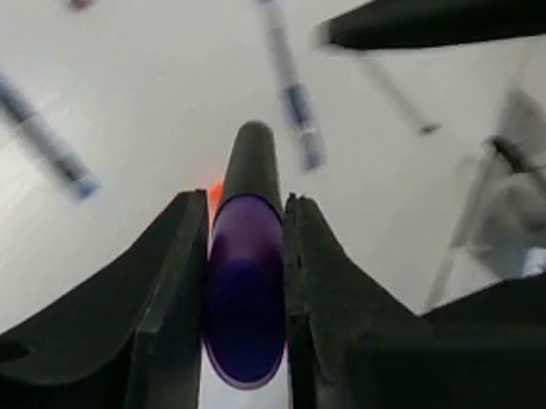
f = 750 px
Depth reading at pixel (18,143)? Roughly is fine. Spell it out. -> four hundred thirty-eight millimetres
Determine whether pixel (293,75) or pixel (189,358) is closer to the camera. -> pixel (189,358)
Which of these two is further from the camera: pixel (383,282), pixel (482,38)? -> pixel (383,282)
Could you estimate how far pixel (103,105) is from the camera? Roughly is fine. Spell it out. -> four hundred seventy-six millimetres
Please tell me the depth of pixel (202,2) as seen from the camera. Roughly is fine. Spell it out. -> five hundred forty-seven millimetres
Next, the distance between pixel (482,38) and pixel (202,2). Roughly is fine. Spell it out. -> four hundred twenty-six millimetres
